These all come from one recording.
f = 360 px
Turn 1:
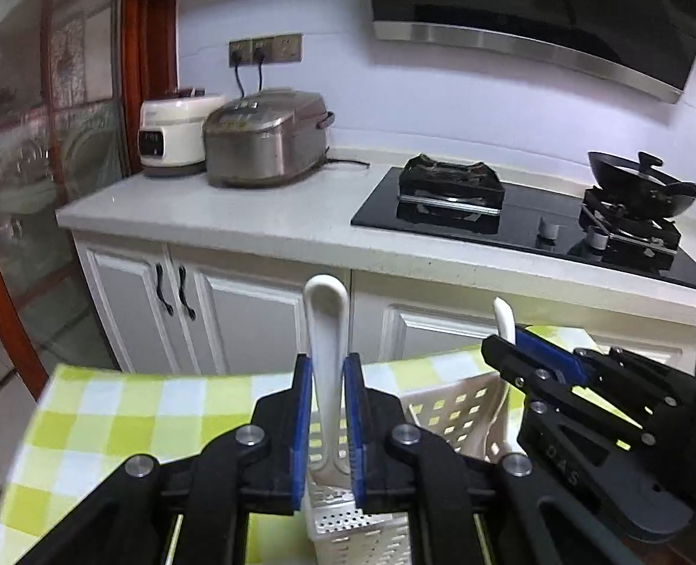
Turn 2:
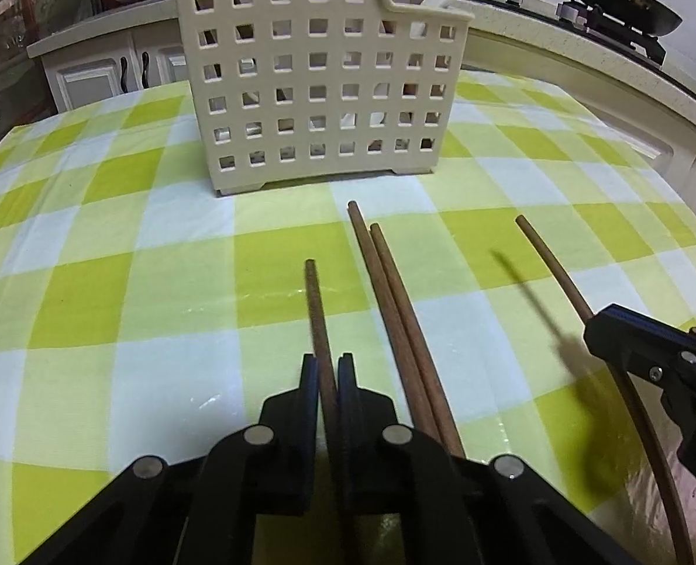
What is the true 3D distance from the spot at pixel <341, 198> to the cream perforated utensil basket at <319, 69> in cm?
Approximately 7.5 cm.

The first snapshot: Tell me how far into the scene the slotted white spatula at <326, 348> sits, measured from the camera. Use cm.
Roughly 13.1 cm from the viewpoint.

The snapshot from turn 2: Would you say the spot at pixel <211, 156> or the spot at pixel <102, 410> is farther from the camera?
I think the spot at pixel <211, 156>.

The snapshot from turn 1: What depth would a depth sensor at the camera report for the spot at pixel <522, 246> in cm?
Around 53.7 cm.

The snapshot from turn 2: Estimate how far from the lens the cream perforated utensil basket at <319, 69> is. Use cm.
I'd estimate 15.3 cm.

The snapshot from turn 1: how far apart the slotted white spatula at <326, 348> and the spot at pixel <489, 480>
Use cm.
Around 7.7 cm, point to point.

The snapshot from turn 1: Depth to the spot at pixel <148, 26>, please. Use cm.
The depth is 90.1 cm.

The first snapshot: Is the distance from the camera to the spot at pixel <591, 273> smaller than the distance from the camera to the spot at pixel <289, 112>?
yep

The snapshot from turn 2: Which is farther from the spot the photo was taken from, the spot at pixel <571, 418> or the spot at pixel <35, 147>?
The spot at pixel <35, 147> is more distant.

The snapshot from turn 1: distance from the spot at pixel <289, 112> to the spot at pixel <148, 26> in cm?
Somewhere around 82.9 cm.

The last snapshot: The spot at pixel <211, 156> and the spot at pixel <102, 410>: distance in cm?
Roughly 13.7 cm in a straight line.

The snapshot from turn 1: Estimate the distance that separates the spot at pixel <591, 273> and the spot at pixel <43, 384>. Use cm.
About 140.9 cm, straight-line.

